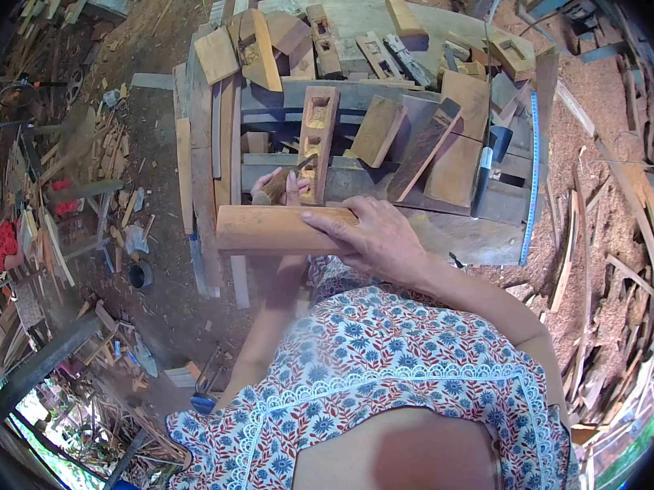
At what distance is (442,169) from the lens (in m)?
0.450

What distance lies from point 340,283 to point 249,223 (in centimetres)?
18.4

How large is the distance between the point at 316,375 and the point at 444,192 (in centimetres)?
42.9

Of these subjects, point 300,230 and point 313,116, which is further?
point 313,116

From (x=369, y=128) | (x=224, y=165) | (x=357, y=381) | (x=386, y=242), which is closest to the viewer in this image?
(x=357, y=381)

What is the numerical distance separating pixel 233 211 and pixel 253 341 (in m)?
0.202

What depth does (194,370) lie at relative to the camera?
1.634 m

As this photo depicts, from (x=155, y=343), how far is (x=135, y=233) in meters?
1.004

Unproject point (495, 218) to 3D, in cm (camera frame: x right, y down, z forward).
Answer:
(40.8, -6.5, 50.9)

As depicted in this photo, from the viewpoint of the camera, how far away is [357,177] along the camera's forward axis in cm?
52.8

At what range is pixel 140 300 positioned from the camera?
1.614 metres

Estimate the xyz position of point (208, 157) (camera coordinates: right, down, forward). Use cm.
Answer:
(-28.1, -21.0, 52.9)

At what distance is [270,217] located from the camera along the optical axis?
0.888 feet

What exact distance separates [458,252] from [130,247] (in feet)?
6.699

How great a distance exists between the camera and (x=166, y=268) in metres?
1.480

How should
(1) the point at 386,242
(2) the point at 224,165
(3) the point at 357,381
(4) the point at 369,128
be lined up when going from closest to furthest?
(3) the point at 357,381
(1) the point at 386,242
(4) the point at 369,128
(2) the point at 224,165

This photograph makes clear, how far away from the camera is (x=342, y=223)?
269 mm

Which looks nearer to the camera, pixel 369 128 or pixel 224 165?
pixel 369 128

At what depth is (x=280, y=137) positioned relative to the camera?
22.11 inches

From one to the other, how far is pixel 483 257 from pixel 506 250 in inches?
3.01

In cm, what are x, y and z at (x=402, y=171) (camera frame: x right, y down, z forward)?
(15.1, -14.5, 47.0)

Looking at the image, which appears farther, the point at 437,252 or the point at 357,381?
the point at 437,252

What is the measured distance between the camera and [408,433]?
0.413 ft
